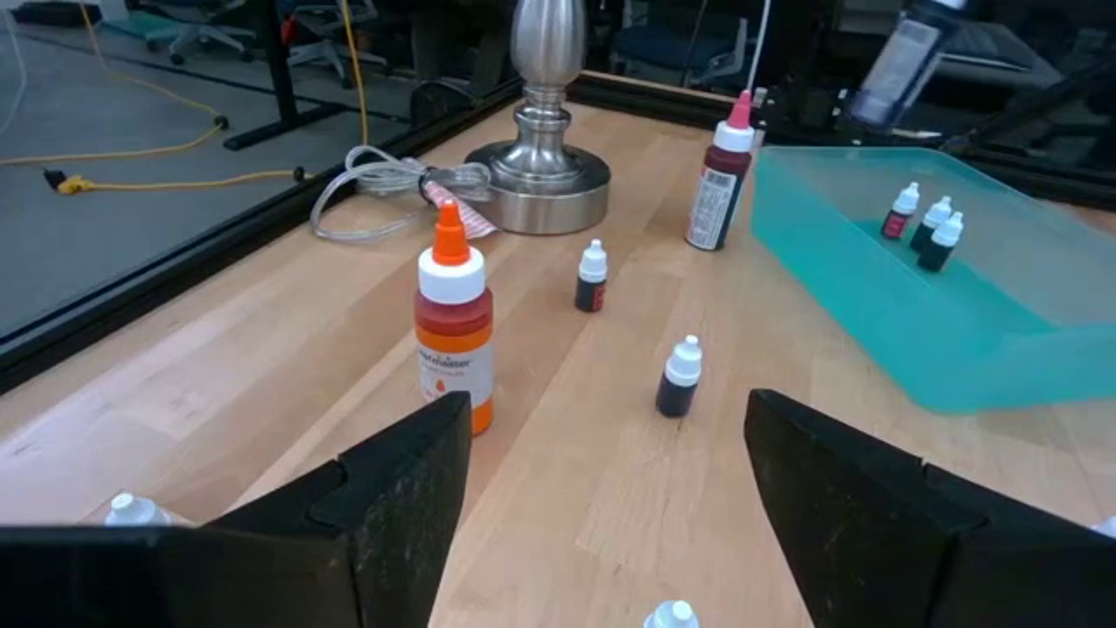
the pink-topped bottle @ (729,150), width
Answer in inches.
1.2

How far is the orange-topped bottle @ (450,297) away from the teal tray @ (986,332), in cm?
27.2

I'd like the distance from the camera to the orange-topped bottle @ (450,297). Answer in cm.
23.3

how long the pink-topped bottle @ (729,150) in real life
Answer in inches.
4.7

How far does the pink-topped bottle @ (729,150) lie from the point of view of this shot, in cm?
40.6

